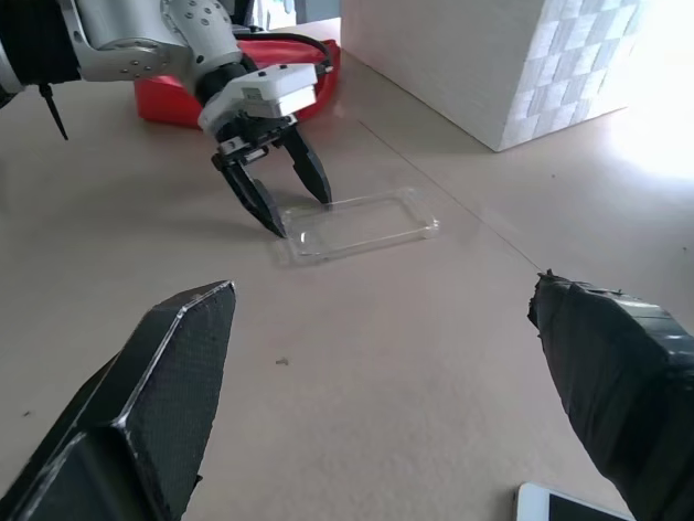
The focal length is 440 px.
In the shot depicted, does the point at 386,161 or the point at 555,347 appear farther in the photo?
the point at 386,161

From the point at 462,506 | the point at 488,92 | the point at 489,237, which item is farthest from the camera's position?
the point at 488,92

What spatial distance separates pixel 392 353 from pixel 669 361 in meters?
0.217

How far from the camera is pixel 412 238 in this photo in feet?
1.136

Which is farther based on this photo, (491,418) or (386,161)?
(386,161)

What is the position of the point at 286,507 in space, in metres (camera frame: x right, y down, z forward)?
(-0.030, 0.122, 0.214)

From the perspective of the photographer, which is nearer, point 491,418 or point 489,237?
point 491,418

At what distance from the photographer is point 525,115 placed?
0.442 meters

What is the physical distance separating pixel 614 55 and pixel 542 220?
9.47 inches

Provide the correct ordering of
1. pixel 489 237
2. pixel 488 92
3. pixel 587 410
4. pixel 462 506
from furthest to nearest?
1. pixel 488 92
2. pixel 489 237
3. pixel 462 506
4. pixel 587 410

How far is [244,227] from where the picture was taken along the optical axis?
358mm

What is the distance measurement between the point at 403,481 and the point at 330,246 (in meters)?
0.178

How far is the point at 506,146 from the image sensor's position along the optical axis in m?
0.446

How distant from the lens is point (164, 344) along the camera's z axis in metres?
0.067

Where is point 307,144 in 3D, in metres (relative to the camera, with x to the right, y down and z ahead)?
(-0.034, -0.098, 0.366)

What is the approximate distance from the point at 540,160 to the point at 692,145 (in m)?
0.176

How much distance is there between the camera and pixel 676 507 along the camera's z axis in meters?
0.063

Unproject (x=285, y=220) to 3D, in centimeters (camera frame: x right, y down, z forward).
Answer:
(-5.1, -3.3, 36.1)

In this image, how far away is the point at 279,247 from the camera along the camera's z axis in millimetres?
342

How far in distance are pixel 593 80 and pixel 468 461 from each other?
0.436 meters

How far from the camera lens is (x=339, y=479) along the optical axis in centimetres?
22.3

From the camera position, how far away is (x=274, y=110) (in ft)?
0.955
